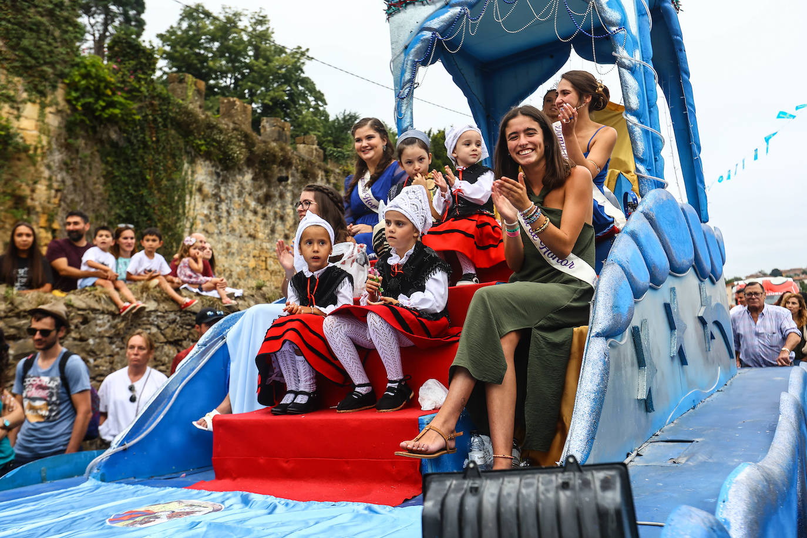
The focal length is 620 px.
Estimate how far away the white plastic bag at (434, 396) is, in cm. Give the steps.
Edge pixels: (431, 378), (431, 409)
Real span ≈ 13.9 cm
Span in the image = 409 − 378 = 31 px
Depth = focal length × real span ÷ span in the image = 620 × 13.9 ÷ 31 = 278.0 cm
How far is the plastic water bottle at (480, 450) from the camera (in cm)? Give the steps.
Edge pixels: (480, 434), (480, 469)
Real span ≈ 13.7 cm
Span in the image = 469 − 434 = 35 px
Depth = focal length × real span ÷ span in the image = 620 × 13.7 ÷ 35 = 242.7 cm
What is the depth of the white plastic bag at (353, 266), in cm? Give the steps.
Edge pixels: (353, 242), (353, 297)
Real span ≈ 32.0 cm
Span in the image = 297 − 242 = 55 px
Depth = focal length × real span ÷ span in the image = 620 × 32.0 ÷ 55 = 360.7 cm
